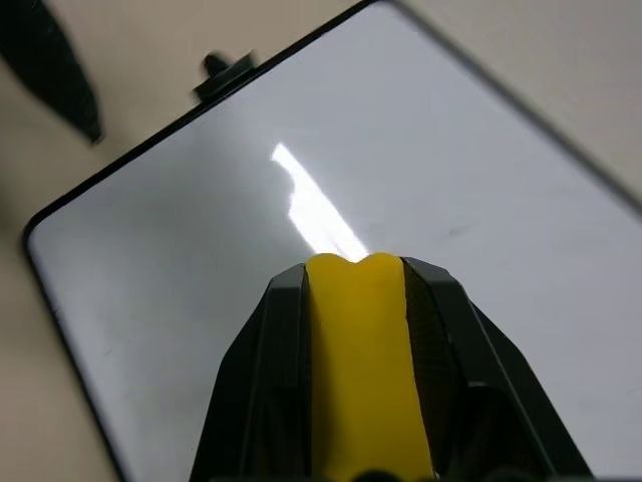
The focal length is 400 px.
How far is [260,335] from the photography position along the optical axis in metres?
0.070

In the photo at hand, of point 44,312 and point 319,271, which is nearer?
point 319,271

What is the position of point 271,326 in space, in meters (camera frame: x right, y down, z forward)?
(-0.008, 0.015, 0.071)

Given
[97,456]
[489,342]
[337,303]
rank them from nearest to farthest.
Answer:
1. [489,342]
2. [337,303]
3. [97,456]

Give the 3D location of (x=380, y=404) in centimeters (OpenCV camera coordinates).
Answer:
(1.4, 3.4, 8.2)

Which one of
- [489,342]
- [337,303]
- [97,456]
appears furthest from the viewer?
[97,456]

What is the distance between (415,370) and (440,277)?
2.0cm

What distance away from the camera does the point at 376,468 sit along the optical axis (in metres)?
0.078

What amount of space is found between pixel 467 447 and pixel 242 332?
0.143 feet

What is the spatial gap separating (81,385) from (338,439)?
105 millimetres

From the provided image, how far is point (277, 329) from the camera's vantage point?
70 millimetres

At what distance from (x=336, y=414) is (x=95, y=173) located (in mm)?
141

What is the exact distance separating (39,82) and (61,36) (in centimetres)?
1.7

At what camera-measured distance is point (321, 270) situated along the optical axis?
9.6 cm

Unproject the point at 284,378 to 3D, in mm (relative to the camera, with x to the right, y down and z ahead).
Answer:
(-5, 22, 62)

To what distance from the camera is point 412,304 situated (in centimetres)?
8.7

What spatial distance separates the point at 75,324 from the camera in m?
0.146

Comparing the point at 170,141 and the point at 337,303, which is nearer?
the point at 337,303

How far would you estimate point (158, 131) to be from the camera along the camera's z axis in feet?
0.547

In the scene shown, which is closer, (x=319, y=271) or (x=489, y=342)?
(x=489, y=342)

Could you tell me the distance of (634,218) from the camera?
14.0 centimetres

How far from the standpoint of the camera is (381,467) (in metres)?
0.078

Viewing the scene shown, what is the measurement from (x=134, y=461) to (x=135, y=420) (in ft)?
0.041
